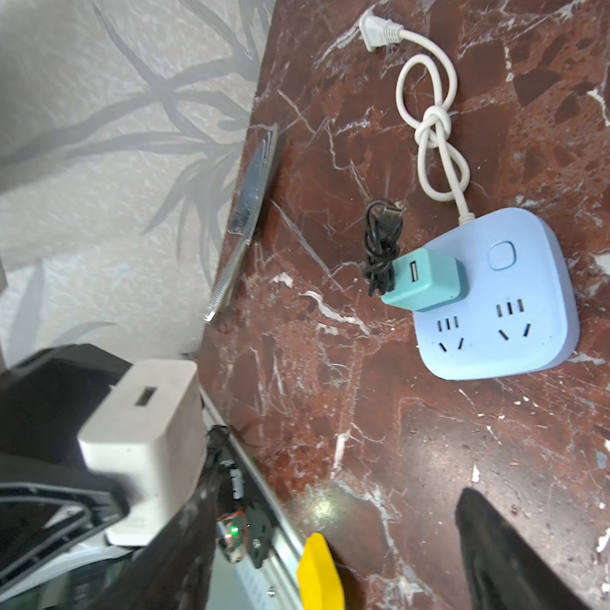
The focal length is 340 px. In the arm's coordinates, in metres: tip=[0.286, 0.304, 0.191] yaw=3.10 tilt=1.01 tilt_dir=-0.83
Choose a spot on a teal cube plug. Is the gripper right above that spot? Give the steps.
Teal cube plug: pixel (427, 270)
Where the gripper would land: (552, 434)
Offset right in the picture ≈ -0.035 m
Offset up in the picture ≈ 0.090 m
Picture right, in the arm's axes = (cos(yaw), sin(yaw)) = (cos(3.10), sin(3.10)) = (-0.999, 0.042)
Picture up, in the arm's axes = (-sin(yaw), cos(yaw)) = (-0.042, -0.999)
Move = offset right × picture right + offset up × picture up = -0.035 × (-0.999, 0.042) + 0.090 × (-0.042, -0.999) = (0.031, -0.091) m
Goal = tip + move = (0.286, 0.304) + (0.031, -0.091) = (0.317, 0.213) m
Length of the move = √(0.031² + (-0.091)²) = 0.096 m
Lined up (within 0.02 m)? 0.096 ≥ 0.02, so no
